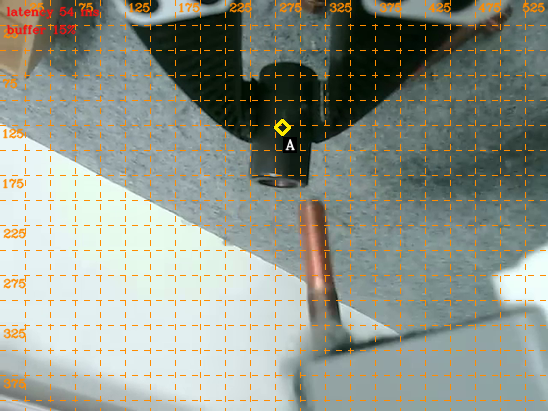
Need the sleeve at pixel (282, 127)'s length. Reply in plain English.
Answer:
The span of the sleeve at pixel (282, 127) along its longest direction is 1.6in.
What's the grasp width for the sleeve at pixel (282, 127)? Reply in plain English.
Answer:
A grasp on the sleeve at pixel (282, 127) requires a jaw opening of about 0.7in.
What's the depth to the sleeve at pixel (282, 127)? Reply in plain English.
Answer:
The distance from the camera to the sleeve at pixel (282, 127) is 4.7in.
